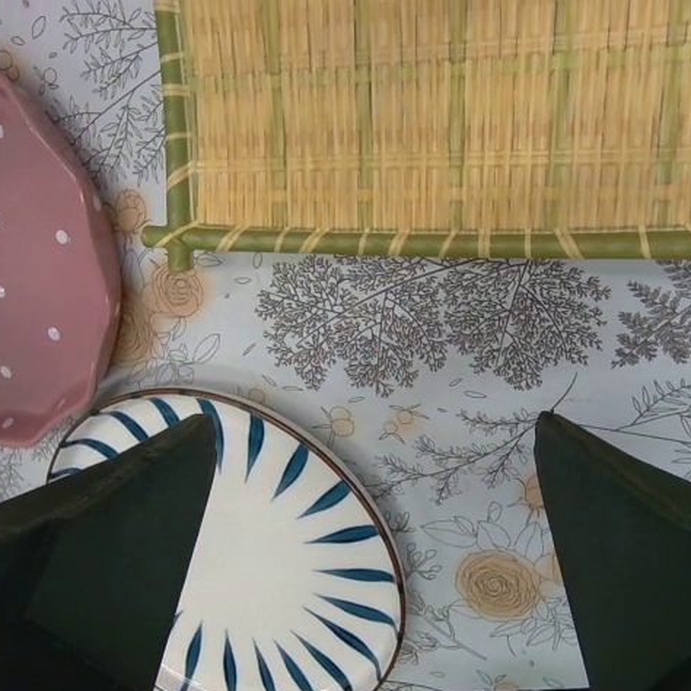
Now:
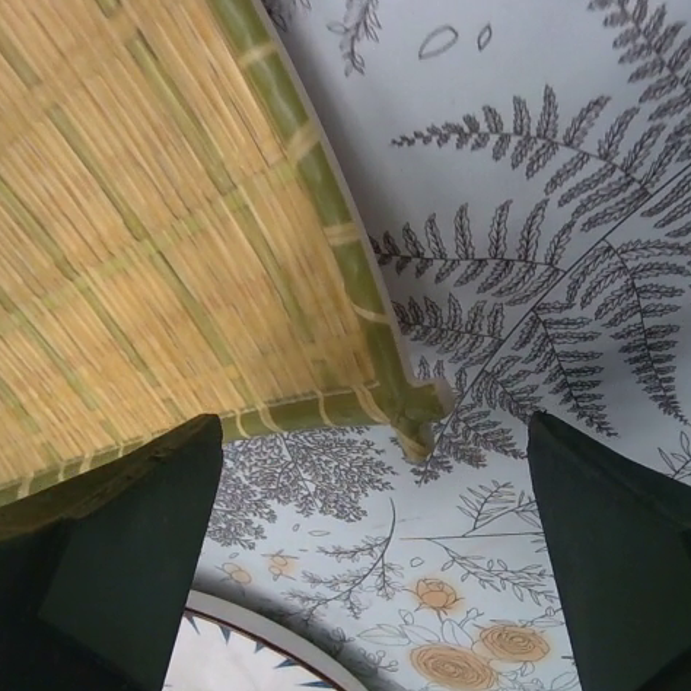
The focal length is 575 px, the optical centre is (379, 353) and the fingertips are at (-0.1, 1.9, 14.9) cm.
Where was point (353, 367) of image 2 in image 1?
out of view
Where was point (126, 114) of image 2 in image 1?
out of view
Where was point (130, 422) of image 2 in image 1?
[393, 211]
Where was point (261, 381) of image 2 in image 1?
[579, 208]
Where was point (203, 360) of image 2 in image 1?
[529, 175]
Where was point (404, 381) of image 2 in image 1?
out of view
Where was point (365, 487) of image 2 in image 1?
[560, 355]
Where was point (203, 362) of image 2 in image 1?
[527, 177]
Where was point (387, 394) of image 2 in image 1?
out of view
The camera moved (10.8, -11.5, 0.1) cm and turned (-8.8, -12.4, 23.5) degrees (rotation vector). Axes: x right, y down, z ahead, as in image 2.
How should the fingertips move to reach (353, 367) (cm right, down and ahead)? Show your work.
Match in image 1: out of view, so can't triangulate
Estimated depth ≈ 14.1 cm
Right of the camera = (x − centre x) × depth ÷ focal length = (353 − 379) × 14.1 ÷ 575 = -0.6 cm
Down from the camera = (y − centre y) × depth ÷ focal length = (367 − 353) × 14.1 ÷ 575 = 0.3 cm
Offset = (right, down, depth) − fingertips = (-0.6, 0.3, 14.1) − (-0.1, 1.9, 14.9) = (-0.5, -1.6, -0.8) cm
Between the fingers? maybe
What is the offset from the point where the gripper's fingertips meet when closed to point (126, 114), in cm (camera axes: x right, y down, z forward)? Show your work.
Match in image 1: out of view, so can't triangulate
Estimated depth ≈ 13.3 cm
Right of the camera = (x − centre x) × depth ÷ focal length = (126 − 379) × 13.3 ÷ 575 = -5.9 cm
Down from the camera = (y − centre y) × depth ÷ focal length = (114 − 353) × 13.3 ÷ 575 = -5.5 cm
Offset = (right, down, depth) − fingertips = (-5.9, -5.5, 13.3) − (-0.1, 1.9, 14.9) = (-5.8, -7.4, -1.6) cm
Between the fingers? no
